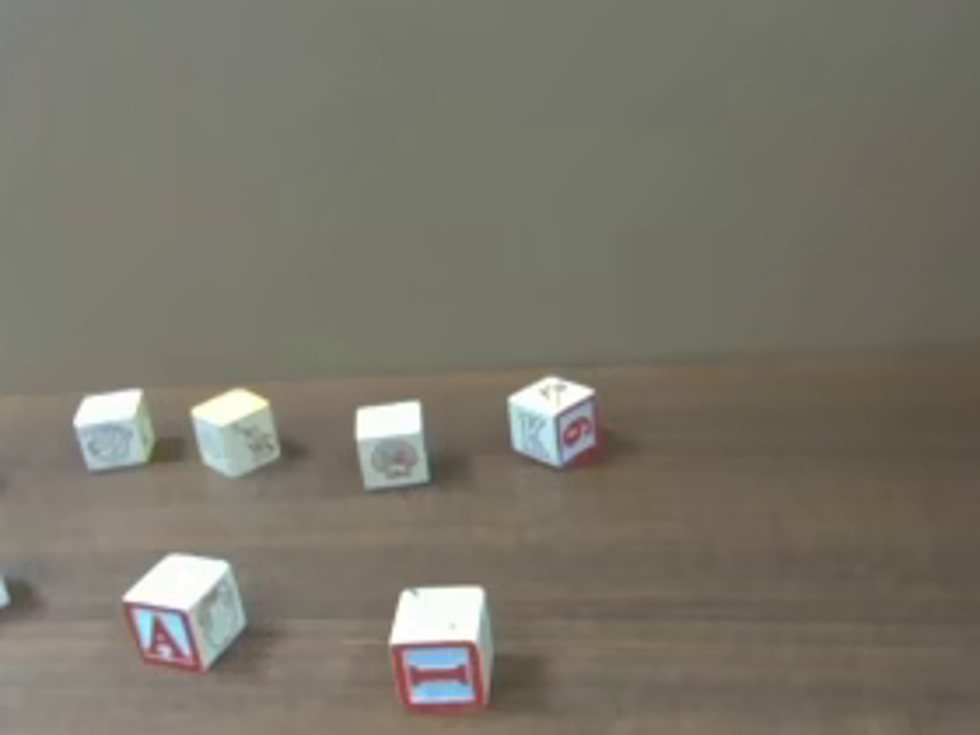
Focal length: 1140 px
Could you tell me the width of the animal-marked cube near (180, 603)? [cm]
4cm
